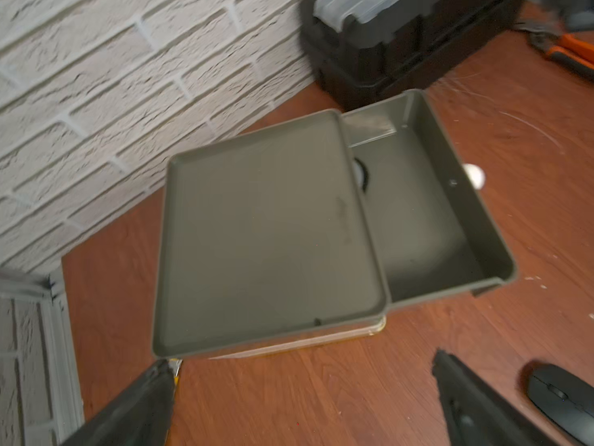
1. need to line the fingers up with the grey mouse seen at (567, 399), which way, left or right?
Right
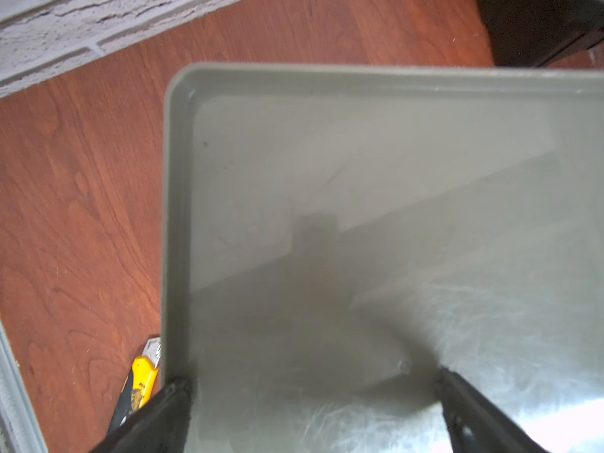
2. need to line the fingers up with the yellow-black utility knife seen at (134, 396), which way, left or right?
Left
